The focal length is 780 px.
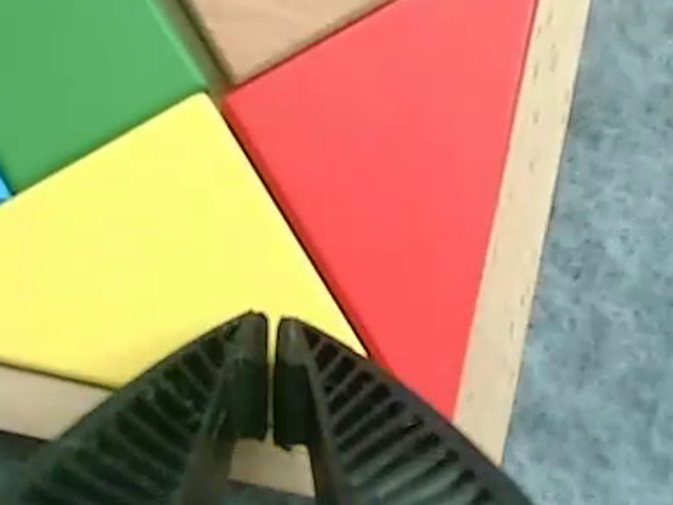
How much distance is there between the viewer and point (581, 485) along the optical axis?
0.14 meters

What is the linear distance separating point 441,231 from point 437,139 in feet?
0.05

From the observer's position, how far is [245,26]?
129mm

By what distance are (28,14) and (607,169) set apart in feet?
0.35

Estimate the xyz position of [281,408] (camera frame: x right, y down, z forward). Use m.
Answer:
(-0.008, 0.023, 0.117)

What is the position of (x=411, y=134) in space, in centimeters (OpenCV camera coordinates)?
(1.3, -2.0, 13.2)

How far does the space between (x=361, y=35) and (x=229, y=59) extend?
0.02 m

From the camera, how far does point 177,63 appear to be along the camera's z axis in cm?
12.6

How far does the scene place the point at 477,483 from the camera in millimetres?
91

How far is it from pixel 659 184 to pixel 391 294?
0.191 feet

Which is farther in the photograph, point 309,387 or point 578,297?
point 578,297

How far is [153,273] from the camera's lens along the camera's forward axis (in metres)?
0.12

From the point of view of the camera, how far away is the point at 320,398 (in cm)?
10.4

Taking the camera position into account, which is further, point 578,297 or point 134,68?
point 578,297

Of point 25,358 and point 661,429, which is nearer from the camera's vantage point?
point 25,358

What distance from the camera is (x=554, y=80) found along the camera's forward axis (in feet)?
0.45

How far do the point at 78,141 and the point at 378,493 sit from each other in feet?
0.24

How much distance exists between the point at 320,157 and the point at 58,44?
0.152 feet

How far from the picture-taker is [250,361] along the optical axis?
111mm

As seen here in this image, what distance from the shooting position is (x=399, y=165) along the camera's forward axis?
132mm

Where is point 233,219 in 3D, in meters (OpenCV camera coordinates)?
(-0.017, -0.005, 0.127)
